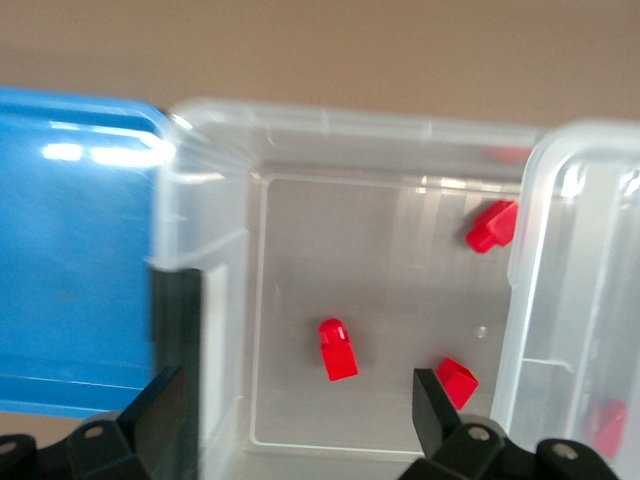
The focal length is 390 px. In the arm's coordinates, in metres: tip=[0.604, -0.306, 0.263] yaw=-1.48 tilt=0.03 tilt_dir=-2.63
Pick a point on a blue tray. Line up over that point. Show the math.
Blue tray: pixel (70, 251)
Going straight down, the gripper lands at: (311, 275)
Error right in the image ≈ -0.259 m
Error up in the image ≈ 0.031 m
Image right, in the arm's axes = (cos(yaw), sin(yaw)) = (cos(-1.48), sin(-1.48)) = (0.091, -0.996)
Image up, in the arm's axes = (-sin(yaw), cos(yaw)) = (0.996, 0.091)
Move = error right · image right + error up · image up = -0.259 · (0.091, -0.996) + 0.031 · (0.996, 0.091) = (0.007, 0.261) m
New position = tip + move = (0.604, -0.306) + (0.007, 0.261) = (0.611, -0.045) m
Length of the move = √(0.007² + 0.261²) = 0.261 m
Lined up already (within 0.02 m)? 0.261 ≥ 0.02, so no
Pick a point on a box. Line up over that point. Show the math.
Box: pixel (330, 124)
Going straight down, the gripper lands at: (311, 275)
Error right in the image ≈ 0.017 m
Error up in the image ≈ 0.125 m
Image right, in the arm's axes = (cos(yaw), sin(yaw)) = (cos(-1.48), sin(-1.48)) = (0.091, -0.996)
Image up, in the arm's axes = (-sin(yaw), cos(yaw)) = (0.996, 0.091)
Move = error right · image right + error up · image up = 0.017 · (0.091, -0.996) + 0.125 · (0.996, 0.091) = (0.126, -0.006) m
New position = tip + move = (0.604, -0.306) + (0.126, -0.006) = (0.730, -0.312) m
Length of the move = √(0.126² + (-0.006)²) = 0.126 m
Lined up already (within 0.02 m)? 0.126 ≥ 0.02, so no
